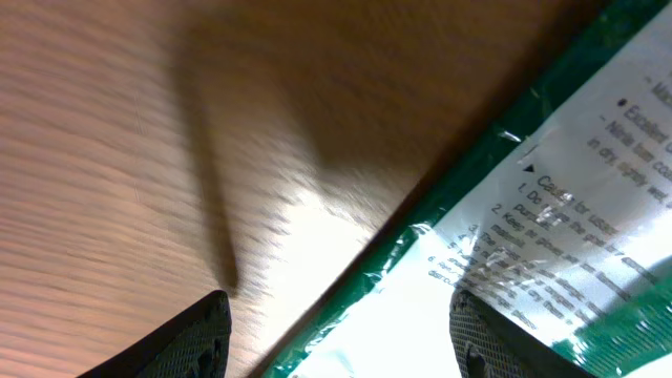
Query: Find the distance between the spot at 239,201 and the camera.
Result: approximately 3.4 inches
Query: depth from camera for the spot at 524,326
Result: approximately 4.0 inches
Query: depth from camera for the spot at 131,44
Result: approximately 2.7 inches
